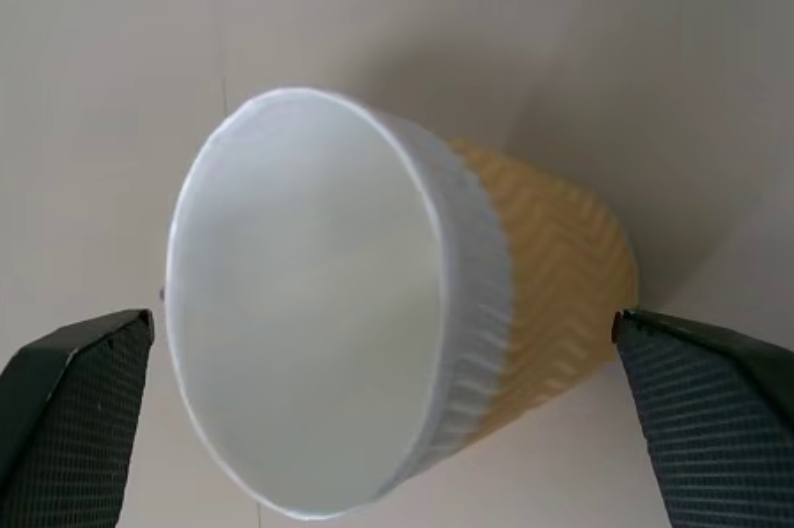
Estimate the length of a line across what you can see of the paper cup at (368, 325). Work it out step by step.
Actual size ≈ 8.7 cm
Opposite edges: (168, 250), (553, 395)
Size in pixels = √((553 - 168)² + (395 - 250)²) = 411 px
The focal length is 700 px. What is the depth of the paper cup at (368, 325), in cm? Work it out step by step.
Depth = focal length · actual size / size in pixels = 700 · 8.7 / 411 = 14.8 cm
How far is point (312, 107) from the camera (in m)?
0.127
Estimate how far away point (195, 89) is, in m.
0.289
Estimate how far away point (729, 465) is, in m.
0.076
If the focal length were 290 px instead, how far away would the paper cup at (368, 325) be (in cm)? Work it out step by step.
Depth = focal length · actual size / size in pixels = 290 · 8.7 / 411 = 6.1 cm
